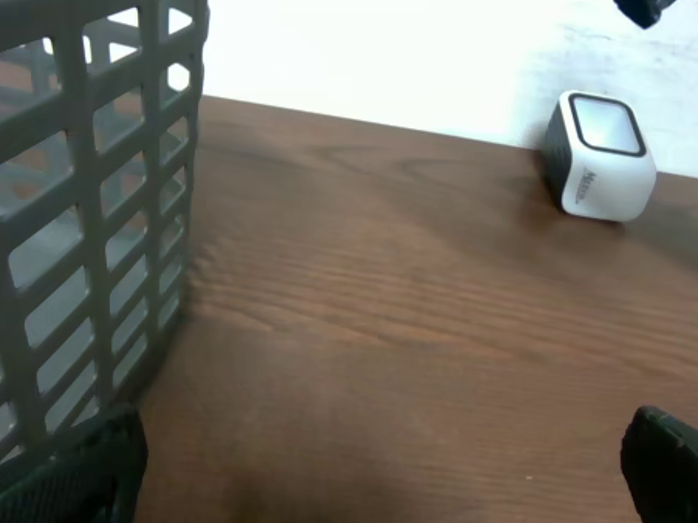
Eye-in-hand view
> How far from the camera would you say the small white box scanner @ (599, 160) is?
0.448 metres from the camera.
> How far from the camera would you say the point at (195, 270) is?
0.350 metres from the camera.
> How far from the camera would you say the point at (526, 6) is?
0.503 metres from the camera.
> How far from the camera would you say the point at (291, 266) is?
0.367 metres from the camera.
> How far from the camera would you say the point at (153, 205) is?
0.198 metres from the camera.
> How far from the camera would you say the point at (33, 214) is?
0.130 metres from the camera.
